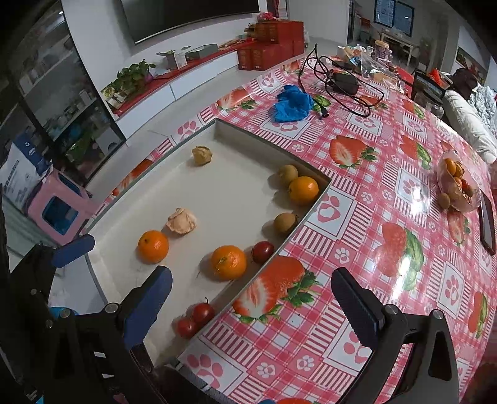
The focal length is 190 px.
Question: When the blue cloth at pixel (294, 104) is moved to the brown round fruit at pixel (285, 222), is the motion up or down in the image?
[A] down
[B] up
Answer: [A]

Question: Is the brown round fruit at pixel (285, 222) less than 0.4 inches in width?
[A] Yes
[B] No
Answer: [B]

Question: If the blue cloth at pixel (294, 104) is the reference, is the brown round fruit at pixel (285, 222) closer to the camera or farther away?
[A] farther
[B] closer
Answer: [B]

